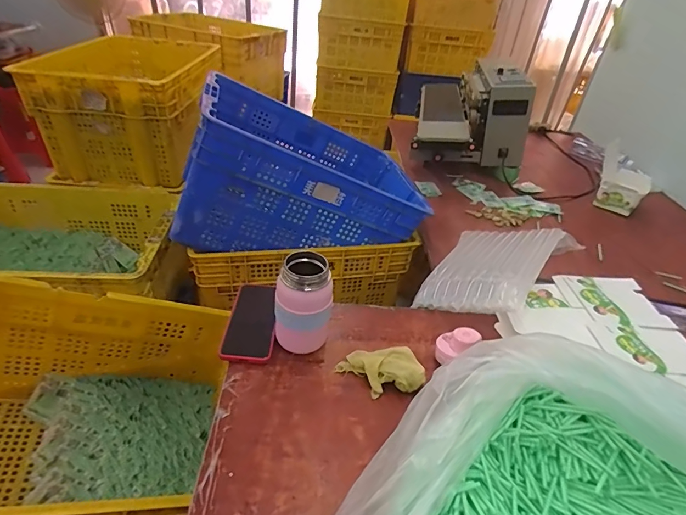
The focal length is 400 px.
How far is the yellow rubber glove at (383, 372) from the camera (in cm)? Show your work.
Edge pixels: (336, 372), (421, 364)
Physical span ≈ 12.7 cm
Span in pixels = sqrt((421 - 336)^2 + (372 - 364)^2) = 85 px
Depth = focal length * physical span / span in pixels = 400 * 12.7 / 85 = 59.8 cm
